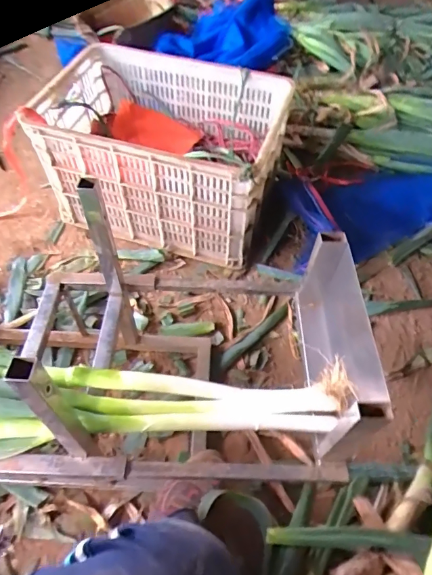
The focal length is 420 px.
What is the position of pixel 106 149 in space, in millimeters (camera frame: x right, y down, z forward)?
(-215, -272, 822)

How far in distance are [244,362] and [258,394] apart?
0.245 metres

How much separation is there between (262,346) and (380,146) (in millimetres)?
673

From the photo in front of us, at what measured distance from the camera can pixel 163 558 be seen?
0.324m

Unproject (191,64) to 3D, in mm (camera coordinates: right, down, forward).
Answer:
(-52, -487, 914)

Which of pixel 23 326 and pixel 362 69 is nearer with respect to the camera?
pixel 23 326

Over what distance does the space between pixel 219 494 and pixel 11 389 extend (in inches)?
13.38

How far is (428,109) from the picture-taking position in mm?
1119

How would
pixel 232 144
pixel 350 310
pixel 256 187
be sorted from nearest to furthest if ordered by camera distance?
pixel 350 310, pixel 256 187, pixel 232 144

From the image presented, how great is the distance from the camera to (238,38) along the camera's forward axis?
1.264m

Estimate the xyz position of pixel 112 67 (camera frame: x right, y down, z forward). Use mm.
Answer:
(-252, -532, 1015)

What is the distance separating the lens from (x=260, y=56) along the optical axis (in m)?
1.231

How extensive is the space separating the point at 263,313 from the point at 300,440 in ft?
0.909

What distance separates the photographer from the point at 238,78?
93.7 cm

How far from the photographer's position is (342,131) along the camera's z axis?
112.7cm

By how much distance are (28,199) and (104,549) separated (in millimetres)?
1026

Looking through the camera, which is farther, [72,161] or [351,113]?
[351,113]

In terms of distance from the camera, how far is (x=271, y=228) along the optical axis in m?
1.046

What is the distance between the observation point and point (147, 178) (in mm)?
895

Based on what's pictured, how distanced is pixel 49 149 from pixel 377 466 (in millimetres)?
910

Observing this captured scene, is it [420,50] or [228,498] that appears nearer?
[228,498]

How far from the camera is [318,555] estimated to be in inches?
25.34

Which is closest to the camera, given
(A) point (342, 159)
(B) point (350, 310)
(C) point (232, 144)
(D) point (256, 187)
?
(B) point (350, 310)
